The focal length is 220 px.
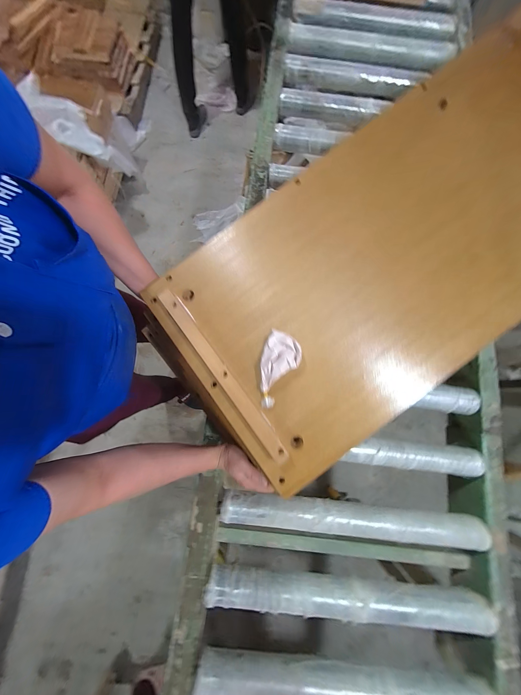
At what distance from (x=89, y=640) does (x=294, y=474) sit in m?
1.571

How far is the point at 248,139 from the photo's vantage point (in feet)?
5.019

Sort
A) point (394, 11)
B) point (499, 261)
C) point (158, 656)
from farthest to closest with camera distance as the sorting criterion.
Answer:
1. point (158, 656)
2. point (394, 11)
3. point (499, 261)

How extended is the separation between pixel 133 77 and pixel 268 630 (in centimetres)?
321.5

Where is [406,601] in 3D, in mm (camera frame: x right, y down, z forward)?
(296, 516, 448)

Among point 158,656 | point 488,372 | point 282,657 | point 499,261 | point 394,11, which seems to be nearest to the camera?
point 499,261

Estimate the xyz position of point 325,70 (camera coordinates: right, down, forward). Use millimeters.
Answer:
(223, -943, 753)

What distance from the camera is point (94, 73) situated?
4.090ft

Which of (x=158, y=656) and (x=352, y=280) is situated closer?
(x=352, y=280)

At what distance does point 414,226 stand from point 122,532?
65.06 inches

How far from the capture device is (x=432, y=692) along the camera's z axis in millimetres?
419

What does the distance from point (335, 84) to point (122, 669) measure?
8.476 feet

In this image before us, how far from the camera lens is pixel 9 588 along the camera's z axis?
101.4 centimetres

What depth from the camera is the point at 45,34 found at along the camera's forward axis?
1.277 meters

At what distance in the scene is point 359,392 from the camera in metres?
0.334

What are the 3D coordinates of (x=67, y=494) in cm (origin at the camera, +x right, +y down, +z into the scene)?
(-23.3, 17.8, 26.8)

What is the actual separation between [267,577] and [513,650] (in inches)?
19.60

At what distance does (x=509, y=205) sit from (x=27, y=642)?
7.274 ft

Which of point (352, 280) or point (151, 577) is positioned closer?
point (352, 280)

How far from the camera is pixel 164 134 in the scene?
1.543 metres

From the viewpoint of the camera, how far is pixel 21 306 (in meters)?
0.174

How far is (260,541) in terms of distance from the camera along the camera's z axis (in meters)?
0.501
